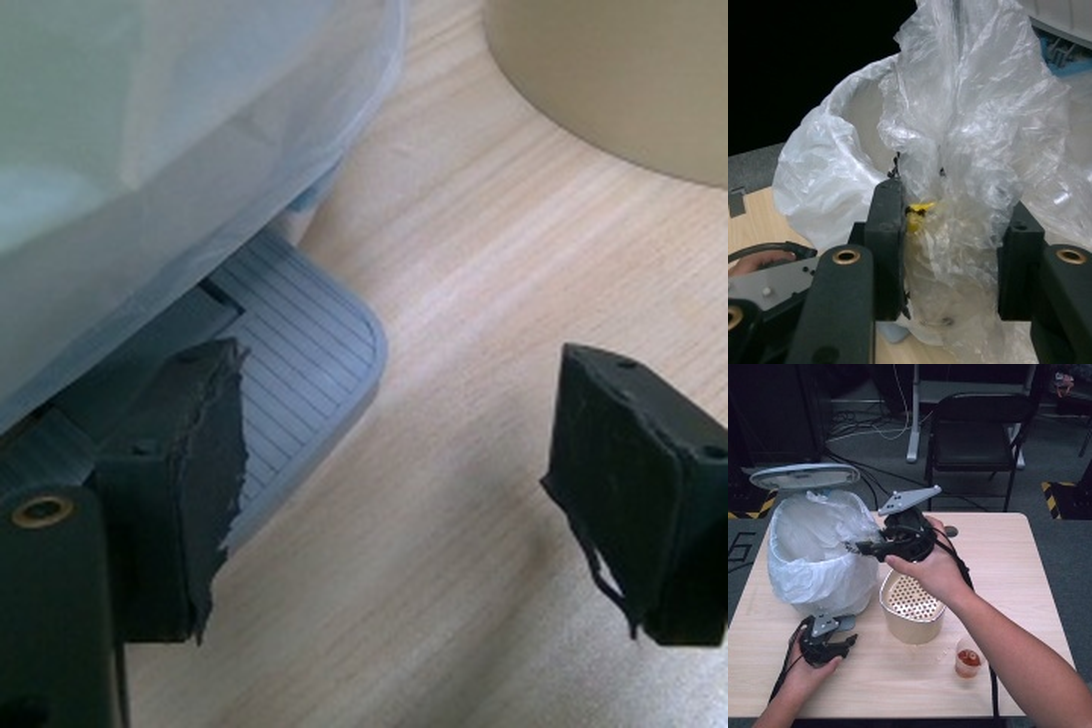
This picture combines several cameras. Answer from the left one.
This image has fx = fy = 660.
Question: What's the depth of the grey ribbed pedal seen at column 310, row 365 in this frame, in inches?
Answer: ~5.1 in

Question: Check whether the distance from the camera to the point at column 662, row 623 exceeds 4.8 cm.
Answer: yes

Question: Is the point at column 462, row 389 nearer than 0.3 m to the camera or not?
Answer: yes

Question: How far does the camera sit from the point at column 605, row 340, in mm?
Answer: ~140 mm

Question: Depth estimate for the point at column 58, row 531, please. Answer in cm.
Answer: ~6.4 cm

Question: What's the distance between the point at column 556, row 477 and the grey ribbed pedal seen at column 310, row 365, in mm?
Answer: ~50 mm

